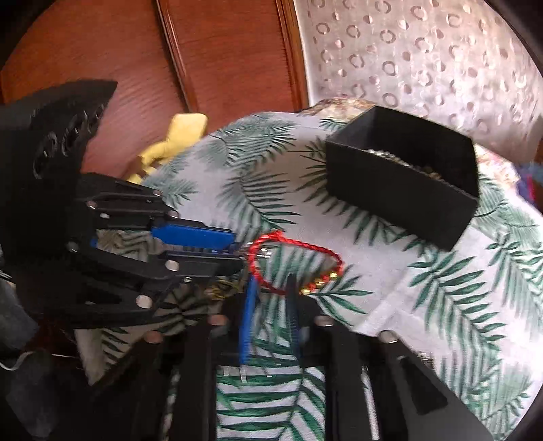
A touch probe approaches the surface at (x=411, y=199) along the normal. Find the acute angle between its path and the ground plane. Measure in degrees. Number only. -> 2
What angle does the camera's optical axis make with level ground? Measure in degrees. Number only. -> 45
